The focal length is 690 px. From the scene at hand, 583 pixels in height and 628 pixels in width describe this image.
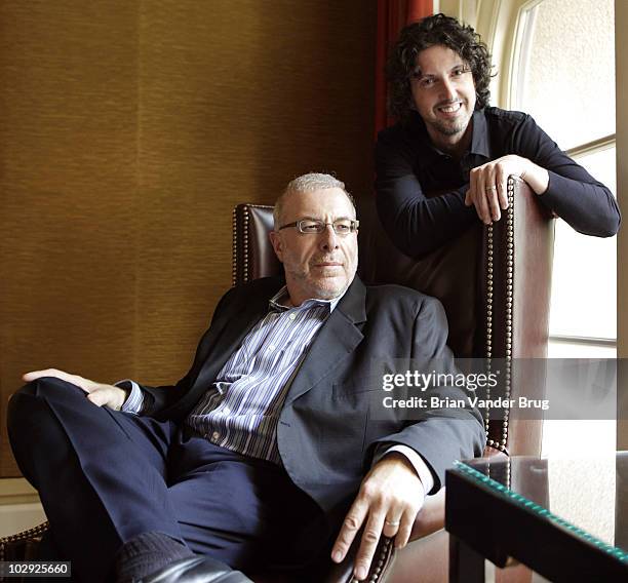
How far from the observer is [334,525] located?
1.28 m

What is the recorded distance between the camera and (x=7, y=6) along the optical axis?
2.67 m

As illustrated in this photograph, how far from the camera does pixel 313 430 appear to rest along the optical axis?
1.48 metres

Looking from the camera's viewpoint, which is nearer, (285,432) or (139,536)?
(139,536)

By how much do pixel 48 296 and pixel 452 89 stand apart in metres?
1.75

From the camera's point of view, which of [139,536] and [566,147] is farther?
[566,147]

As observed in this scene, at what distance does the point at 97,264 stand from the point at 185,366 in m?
0.55

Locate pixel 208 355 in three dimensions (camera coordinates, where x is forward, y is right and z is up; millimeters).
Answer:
(1833, -279, -170)

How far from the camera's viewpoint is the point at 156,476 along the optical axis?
1.31 metres

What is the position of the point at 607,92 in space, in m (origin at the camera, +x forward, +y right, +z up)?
(2.04, 0.87, 0.59)

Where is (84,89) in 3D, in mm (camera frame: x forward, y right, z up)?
(2748, -911, 801)

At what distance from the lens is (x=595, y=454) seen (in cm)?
99

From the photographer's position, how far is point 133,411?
5.85 feet

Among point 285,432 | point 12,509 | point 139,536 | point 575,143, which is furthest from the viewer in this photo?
point 12,509

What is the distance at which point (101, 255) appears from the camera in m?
2.78

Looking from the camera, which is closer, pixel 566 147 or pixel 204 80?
pixel 566 147

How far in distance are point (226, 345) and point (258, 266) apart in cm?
42

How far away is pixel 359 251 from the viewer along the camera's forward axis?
2092 millimetres

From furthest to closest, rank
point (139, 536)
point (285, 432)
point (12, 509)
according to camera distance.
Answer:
1. point (12, 509)
2. point (285, 432)
3. point (139, 536)

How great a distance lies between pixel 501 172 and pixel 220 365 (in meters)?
0.83

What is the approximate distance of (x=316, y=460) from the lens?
1.43 metres

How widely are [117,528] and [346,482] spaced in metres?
0.45

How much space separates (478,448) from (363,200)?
0.98 metres
